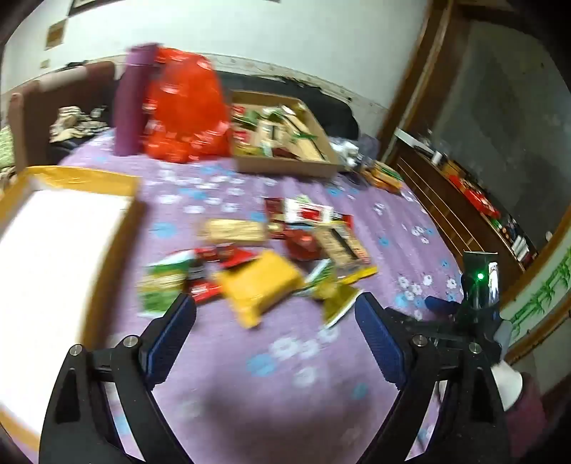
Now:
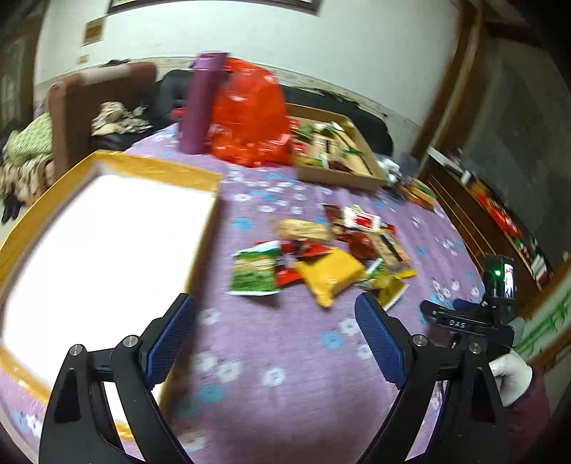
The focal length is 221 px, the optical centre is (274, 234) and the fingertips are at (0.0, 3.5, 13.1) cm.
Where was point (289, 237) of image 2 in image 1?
[214, 242]
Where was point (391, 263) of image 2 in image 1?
[342, 263]
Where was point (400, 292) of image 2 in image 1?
[351, 300]
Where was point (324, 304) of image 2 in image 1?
[248, 324]
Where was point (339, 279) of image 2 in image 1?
[267, 292]
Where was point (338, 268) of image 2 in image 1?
[267, 277]
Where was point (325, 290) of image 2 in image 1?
[249, 306]
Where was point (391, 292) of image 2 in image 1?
[339, 302]
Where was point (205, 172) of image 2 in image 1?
[125, 176]
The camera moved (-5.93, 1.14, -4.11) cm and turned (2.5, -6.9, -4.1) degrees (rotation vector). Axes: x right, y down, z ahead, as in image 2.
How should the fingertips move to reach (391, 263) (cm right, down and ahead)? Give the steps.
Match in image 1: (342, 263)
Lens distortion: too large to triangulate
Depth ≈ 28.8 cm
Right of the camera ≈ 17.0 cm
Down from the camera ≈ 4.3 cm
From the fingertips = (right, down, depth) - fingertips = (17.0, 4.3, 28.8) - (0.0, 3.5, 13.1) = (17.0, 0.8, 15.7) cm
If I closed now, would that point be between the fingertips? no
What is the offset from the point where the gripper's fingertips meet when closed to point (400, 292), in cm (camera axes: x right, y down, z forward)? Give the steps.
Match in image 1: (351, 300)
Lens distortion: too large to triangulate
Depth ≈ 23.8 cm
Right of the camera ≈ 15.8 cm
Down from the camera ≈ 7.3 cm
From the fingertips = (right, down, depth) - fingertips = (15.8, 7.3, 23.8) - (0.0, 3.5, 13.1) = (15.8, 3.8, 10.7) cm
If I closed now, would that point be between the fingertips? no
